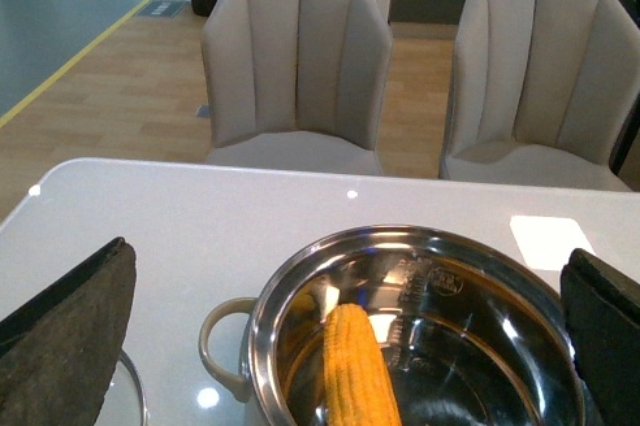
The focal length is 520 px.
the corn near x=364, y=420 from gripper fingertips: 0.252 m.
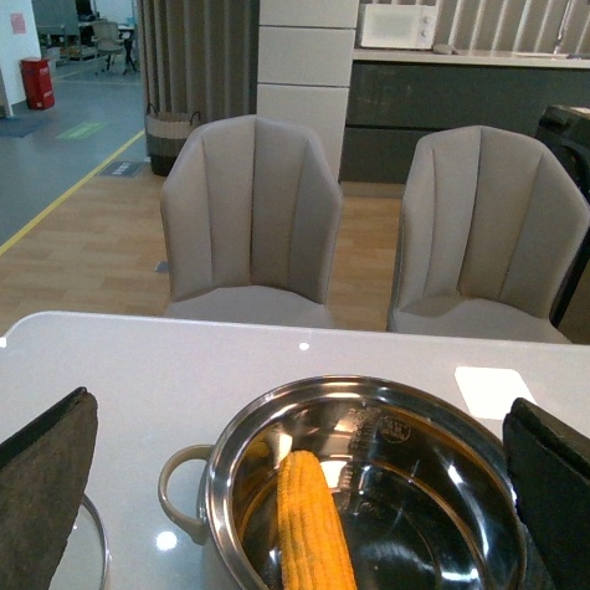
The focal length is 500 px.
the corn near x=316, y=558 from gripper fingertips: 0.257 m.
